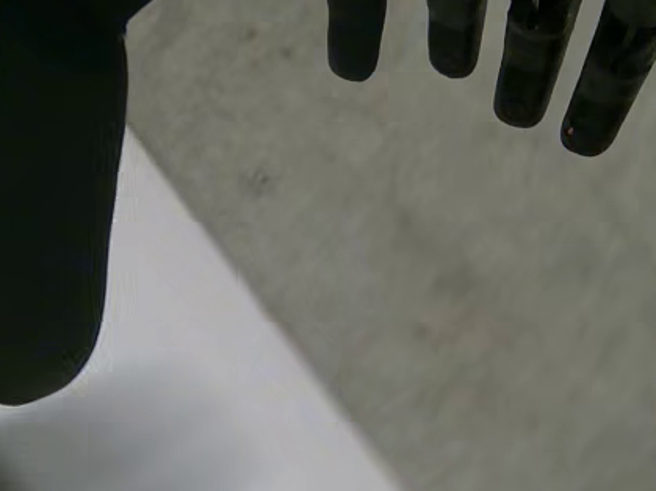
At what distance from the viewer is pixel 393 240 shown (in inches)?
22.03

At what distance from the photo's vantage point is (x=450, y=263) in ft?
1.80

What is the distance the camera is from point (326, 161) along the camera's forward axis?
0.57 meters

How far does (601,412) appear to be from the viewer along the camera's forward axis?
51.9 cm

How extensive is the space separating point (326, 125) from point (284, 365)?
22.0 cm

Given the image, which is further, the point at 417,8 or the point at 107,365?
the point at 417,8

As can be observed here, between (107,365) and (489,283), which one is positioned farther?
(489,283)

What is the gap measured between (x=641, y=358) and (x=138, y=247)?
0.42 metres

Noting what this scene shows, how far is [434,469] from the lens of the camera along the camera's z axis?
1.824ft

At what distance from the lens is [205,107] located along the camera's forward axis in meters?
0.60

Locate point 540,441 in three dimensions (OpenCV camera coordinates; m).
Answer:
(0.189, 0.174, 0.532)

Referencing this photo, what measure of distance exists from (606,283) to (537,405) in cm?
12.1

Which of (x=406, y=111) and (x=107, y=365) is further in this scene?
(x=406, y=111)

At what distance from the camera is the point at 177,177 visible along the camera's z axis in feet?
1.99

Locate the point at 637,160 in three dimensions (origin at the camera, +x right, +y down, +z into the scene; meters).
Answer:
(0.254, -0.070, 0.508)

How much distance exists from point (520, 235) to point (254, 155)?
9.97 inches

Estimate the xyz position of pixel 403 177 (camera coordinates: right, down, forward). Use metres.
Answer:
(0.067, -0.060, 0.556)

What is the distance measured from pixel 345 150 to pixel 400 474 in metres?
0.30

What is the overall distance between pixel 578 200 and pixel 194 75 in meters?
0.37

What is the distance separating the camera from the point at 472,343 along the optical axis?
0.55 meters

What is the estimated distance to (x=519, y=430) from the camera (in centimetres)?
53.7
